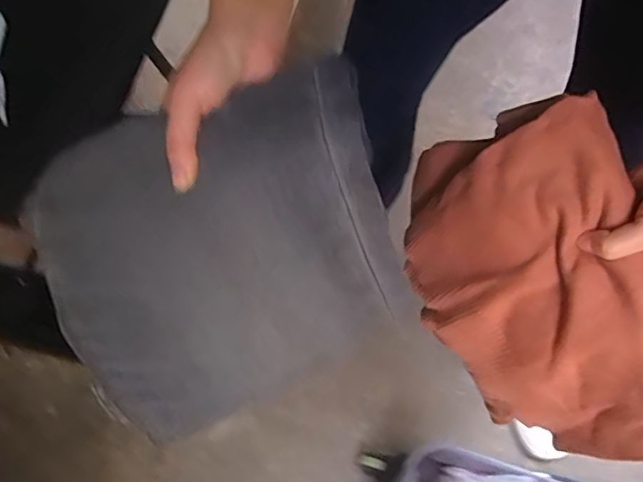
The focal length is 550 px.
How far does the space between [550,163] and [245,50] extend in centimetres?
24.8

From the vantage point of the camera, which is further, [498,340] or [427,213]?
[427,213]

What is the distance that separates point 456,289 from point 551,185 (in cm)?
11.9

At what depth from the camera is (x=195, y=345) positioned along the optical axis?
1.329ft

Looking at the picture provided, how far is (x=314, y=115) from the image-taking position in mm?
339

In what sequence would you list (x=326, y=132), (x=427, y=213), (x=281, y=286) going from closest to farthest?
(x=326, y=132), (x=281, y=286), (x=427, y=213)

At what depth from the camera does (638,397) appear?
0.412m

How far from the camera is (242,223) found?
35.4 cm

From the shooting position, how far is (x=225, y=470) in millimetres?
941

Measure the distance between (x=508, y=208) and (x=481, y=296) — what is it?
7.7cm

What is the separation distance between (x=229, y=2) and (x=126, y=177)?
135 millimetres

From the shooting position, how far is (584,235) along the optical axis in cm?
43.0

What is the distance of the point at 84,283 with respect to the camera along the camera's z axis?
1.263 ft

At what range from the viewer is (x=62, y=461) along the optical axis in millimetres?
924

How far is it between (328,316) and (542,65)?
3.858ft

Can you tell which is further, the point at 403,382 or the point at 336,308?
the point at 403,382

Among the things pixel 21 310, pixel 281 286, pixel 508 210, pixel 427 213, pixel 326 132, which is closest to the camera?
pixel 326 132

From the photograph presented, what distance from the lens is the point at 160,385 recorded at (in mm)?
408

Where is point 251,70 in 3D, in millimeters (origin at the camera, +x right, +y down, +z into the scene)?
(-46, -112, 362)

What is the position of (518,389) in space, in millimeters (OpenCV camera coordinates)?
(169, 128, 487)

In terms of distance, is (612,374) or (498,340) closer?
(612,374)

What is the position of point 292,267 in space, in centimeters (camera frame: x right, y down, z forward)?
(-2.0, 1.8, 38.1)

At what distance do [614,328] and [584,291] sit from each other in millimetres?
33
